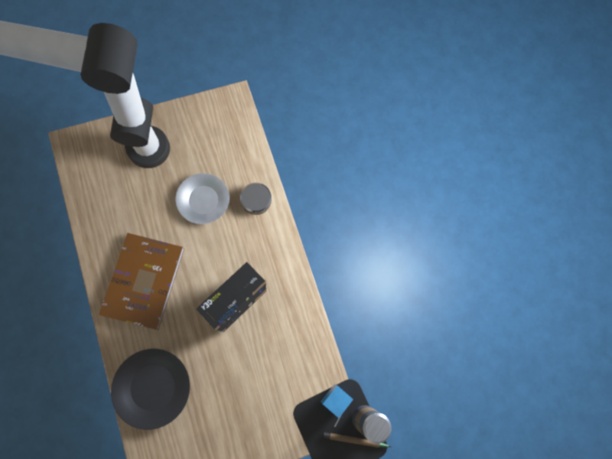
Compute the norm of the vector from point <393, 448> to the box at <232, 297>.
About 1.206 metres.
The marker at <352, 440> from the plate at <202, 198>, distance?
About 0.724 metres.
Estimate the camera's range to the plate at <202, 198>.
About 1.340 metres.
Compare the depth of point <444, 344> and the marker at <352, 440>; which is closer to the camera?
The marker at <352, 440>.
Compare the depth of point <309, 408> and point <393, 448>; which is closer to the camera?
Point <309, 408>.
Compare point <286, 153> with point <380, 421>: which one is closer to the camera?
Point <380, 421>.
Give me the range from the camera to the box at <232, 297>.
About 1.084 metres.
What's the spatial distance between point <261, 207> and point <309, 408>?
About 0.535 metres.
